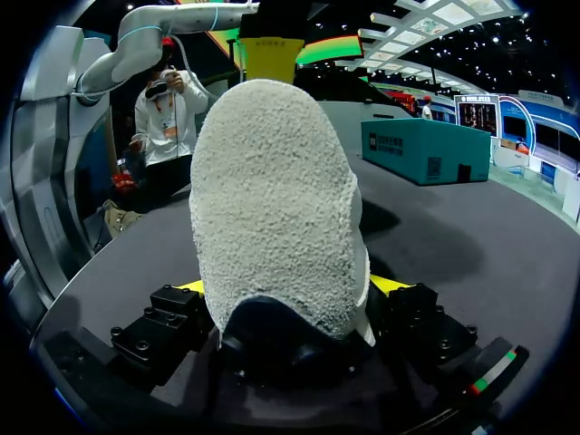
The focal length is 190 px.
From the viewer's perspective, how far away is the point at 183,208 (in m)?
0.357

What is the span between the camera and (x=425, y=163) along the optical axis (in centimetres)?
32.0

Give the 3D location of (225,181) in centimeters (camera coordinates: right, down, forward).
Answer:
(-2.3, -0.9, 6.0)

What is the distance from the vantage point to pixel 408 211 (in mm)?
243

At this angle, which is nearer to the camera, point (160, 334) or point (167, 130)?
point (160, 334)

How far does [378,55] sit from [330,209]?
23.076 ft

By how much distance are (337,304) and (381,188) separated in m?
0.340

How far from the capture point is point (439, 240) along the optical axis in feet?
0.551

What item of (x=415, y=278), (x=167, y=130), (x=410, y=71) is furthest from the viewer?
(x=410, y=71)

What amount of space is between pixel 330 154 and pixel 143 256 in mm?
266

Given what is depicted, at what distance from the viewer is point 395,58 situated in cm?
422.9

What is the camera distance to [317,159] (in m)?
0.060

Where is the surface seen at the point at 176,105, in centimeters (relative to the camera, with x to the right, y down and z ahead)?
(-67.2, -58.6, 82.9)

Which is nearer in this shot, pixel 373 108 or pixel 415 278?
pixel 415 278

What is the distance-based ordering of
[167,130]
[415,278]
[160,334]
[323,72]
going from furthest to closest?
[323,72] > [167,130] > [415,278] > [160,334]

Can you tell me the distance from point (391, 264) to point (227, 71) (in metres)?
2.960

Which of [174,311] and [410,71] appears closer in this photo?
[174,311]

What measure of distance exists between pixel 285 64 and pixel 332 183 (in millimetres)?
54

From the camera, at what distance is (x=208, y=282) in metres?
0.062

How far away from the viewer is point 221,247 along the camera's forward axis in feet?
0.195

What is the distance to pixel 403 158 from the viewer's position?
387 mm

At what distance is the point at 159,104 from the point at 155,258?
105.1cm

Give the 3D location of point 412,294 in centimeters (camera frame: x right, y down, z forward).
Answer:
(5.2, 3.8, 6.7)
